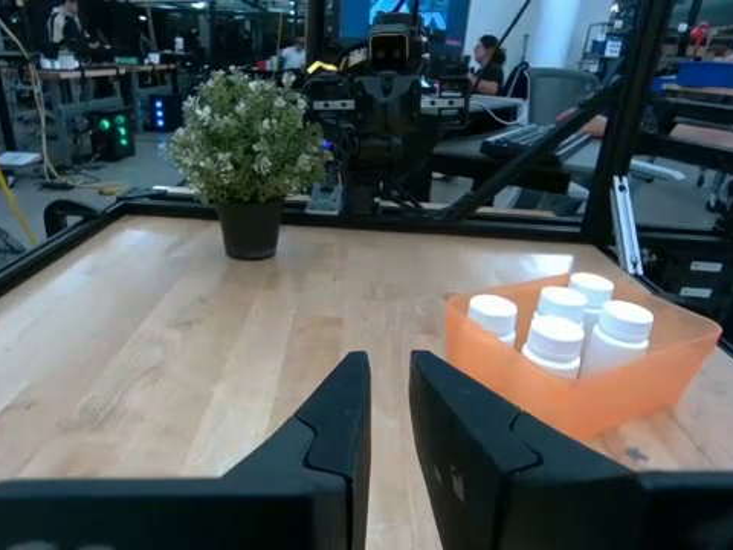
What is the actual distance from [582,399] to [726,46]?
3671 millimetres

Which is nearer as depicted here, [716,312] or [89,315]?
[89,315]

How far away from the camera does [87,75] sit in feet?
10.63

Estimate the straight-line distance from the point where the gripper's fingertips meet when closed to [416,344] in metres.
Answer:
0.34

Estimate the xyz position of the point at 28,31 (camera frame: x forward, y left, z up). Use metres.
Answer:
(3.030, 2.162, 1.558)

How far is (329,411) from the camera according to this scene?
0.247 feet

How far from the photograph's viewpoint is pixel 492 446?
0.07 metres

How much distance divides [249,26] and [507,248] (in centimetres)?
398.3

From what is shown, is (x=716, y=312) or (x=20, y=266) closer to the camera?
(x=20, y=266)

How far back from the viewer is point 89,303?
0.46 m

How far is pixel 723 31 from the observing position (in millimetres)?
3052

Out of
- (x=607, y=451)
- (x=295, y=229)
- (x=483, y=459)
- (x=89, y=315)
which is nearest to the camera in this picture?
(x=483, y=459)

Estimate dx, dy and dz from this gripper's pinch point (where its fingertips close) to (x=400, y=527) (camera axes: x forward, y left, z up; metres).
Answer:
(0.160, -0.014, -0.118)

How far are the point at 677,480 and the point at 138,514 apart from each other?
1.53 inches

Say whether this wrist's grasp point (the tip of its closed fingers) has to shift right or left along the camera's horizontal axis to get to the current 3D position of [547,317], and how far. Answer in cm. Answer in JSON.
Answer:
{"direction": "right", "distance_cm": 12.6}

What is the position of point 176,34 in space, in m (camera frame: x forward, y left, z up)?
(3.946, 1.552, 1.961)

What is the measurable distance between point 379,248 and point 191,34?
4093mm

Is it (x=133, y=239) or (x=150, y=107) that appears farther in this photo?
(x=150, y=107)

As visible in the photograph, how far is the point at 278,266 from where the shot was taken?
0.58 metres

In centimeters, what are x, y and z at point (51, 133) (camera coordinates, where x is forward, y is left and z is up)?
(336.1, 222.9, 99.9)

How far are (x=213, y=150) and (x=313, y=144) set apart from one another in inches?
4.19

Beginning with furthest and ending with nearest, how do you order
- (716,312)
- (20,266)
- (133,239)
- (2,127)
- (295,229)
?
(2,127) → (716,312) → (295,229) → (133,239) → (20,266)

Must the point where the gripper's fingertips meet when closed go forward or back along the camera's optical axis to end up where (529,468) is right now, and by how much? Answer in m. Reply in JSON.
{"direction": "back", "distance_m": 0.051}

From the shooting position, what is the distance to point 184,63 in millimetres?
4009

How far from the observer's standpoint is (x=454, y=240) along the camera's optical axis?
2.332 ft

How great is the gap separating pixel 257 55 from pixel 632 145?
3.94 metres

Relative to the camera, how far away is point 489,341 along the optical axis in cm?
34.1
